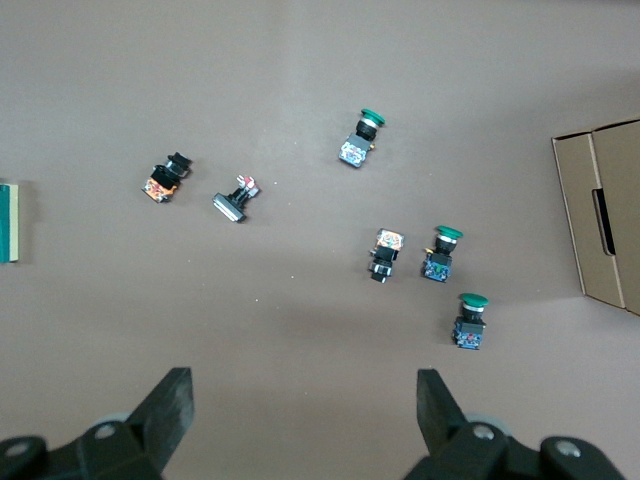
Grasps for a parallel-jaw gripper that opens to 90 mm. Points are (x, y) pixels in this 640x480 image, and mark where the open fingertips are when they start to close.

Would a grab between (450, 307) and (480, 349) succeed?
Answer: Yes

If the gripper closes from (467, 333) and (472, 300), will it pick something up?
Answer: No

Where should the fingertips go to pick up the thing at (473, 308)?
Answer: [[449, 315], [486, 322]]

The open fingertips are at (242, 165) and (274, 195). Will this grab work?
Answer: No

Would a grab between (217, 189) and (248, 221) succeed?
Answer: Yes

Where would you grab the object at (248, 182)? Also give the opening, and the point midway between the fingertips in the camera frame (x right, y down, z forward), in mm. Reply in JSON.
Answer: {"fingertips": [[219, 186], [253, 212]], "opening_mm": 65, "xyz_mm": [-129, -63, 583]}

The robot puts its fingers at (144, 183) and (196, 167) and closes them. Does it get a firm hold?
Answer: Yes

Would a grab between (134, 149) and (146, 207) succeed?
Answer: No

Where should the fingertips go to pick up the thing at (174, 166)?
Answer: [[150, 167], [188, 188]]

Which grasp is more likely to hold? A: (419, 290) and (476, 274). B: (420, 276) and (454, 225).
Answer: B

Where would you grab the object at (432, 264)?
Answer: [[421, 247], [455, 257]]

